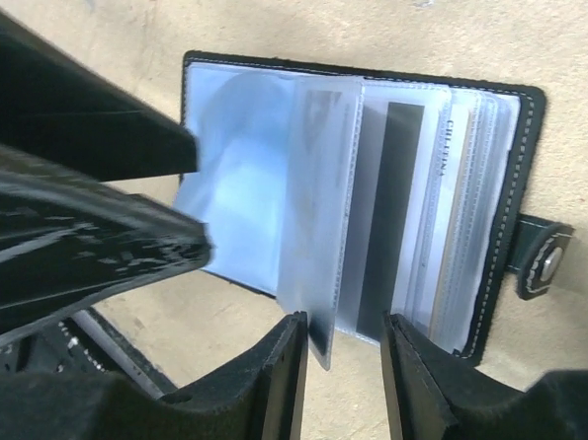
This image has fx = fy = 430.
[request] Give me the range from the camera to the spot at column 76, row 23. Round it.
[reply] Estimated at 26 cm.
[request] I'd like the distance from the camera to the spot at column 410, row 44. Round it.
[reply] The depth is 15 cm.
[request] checking depth order, the spot at column 187, row 405 or the spot at column 313, row 251 nearer the camera?
[reply] That's the spot at column 187, row 405.
